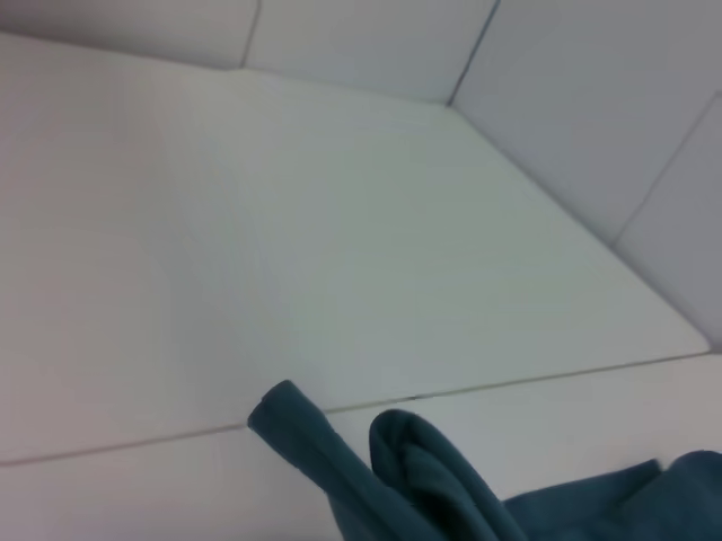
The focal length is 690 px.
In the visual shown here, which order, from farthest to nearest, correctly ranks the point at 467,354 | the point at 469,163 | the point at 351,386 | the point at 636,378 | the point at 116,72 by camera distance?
the point at 469,163, the point at 116,72, the point at 636,378, the point at 467,354, the point at 351,386

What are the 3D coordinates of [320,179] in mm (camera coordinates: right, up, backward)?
(-37, 108, -774)

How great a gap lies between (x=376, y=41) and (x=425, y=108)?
0.474 feet

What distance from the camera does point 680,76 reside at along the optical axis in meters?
0.860

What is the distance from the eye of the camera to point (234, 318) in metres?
0.531

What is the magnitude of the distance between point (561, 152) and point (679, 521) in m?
0.598

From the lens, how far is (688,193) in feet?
2.799

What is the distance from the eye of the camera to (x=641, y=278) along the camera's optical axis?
0.897 meters

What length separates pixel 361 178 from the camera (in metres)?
0.816

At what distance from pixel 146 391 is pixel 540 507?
0.931 ft

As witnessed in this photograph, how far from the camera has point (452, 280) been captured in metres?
0.709

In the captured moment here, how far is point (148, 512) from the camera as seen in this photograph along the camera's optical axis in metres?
0.378

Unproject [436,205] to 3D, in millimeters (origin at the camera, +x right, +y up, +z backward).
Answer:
(100, 85, -836)

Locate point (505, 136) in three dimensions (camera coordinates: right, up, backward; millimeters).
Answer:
(237, 216, -1076)

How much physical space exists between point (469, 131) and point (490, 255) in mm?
378

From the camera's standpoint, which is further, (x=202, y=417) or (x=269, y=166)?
(x=269, y=166)

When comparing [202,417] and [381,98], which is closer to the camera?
[202,417]

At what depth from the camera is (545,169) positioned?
3.345 ft

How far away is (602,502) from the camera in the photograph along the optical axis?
51.6 cm

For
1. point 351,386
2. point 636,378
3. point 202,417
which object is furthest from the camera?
point 636,378

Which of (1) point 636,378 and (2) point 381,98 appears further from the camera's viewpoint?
(2) point 381,98

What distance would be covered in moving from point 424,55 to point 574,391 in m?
0.641

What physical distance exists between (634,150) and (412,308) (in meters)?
0.459
